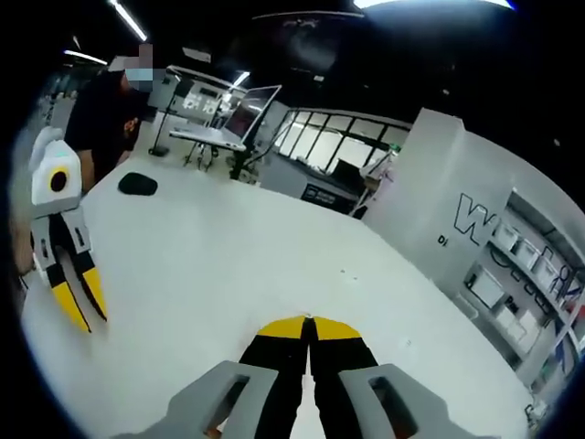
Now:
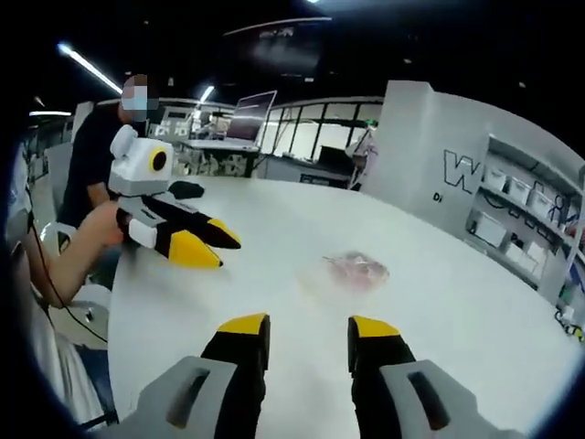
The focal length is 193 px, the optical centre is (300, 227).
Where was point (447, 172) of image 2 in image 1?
[459, 217]
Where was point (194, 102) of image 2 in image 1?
[227, 85]
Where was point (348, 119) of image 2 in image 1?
[373, 138]
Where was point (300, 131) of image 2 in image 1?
[322, 139]
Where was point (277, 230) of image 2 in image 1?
[200, 266]
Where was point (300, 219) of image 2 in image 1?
[246, 252]
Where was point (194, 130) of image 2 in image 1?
[220, 111]
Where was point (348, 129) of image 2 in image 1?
[370, 148]
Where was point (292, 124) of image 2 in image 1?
[317, 131]
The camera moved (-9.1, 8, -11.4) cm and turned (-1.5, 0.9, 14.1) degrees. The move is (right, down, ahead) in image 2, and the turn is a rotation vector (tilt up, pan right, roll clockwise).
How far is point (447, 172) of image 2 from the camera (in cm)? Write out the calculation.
Match in image 1: (459, 217)
Lens distortion: too large to triangulate
Depth by eye ≈ 197.4 cm
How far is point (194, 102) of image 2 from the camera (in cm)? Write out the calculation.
Match in image 1: (227, 85)
Lens distortion: too large to triangulate
Depth by eye ≈ 370.1 cm
